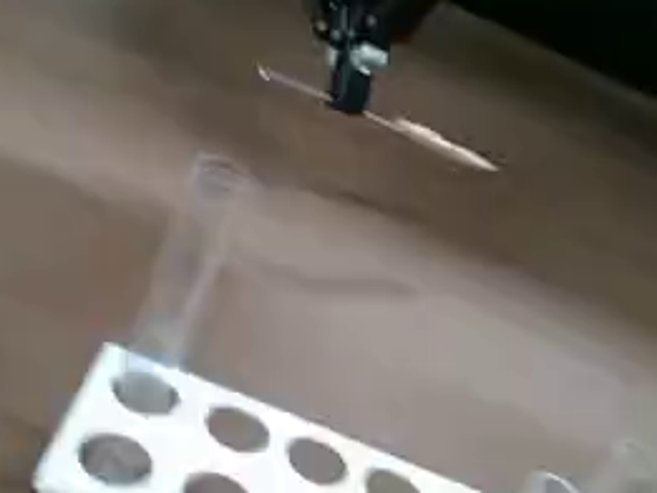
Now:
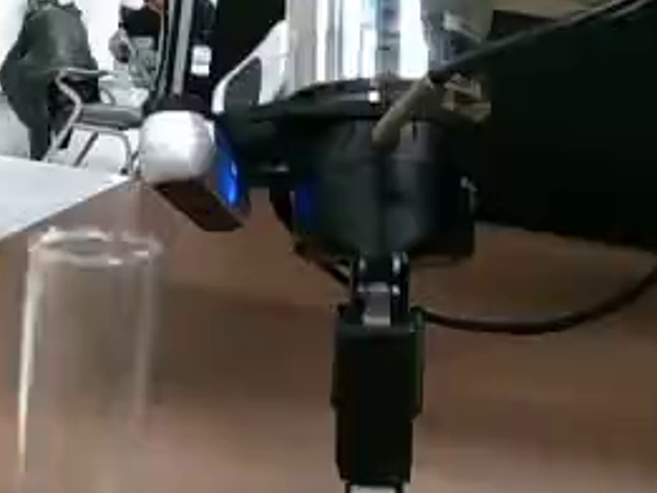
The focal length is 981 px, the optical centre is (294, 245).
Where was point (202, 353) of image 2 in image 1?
[188, 93]
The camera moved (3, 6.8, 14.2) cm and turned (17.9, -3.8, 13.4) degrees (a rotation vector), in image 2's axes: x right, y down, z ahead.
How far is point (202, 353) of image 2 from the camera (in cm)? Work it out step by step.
Same point in image 1: (188, 93)
Lens distortion: small
Without the rotation = (188, 93) rotated by (-17.9, 3.8, -13.4) degrees = (257, 420)
Disparity in y = 420 − 353 = 67 px
Pixels from centre = 420 − 245 = 175 px
Depth = (focal length × move down − pixels from centre × move ahead) / disparity = (981 × 6.8 − 175 × 14.2) / 67 = (6670.8 − 2485) / 67 = 4185.8 / 67 = 62.5 cm
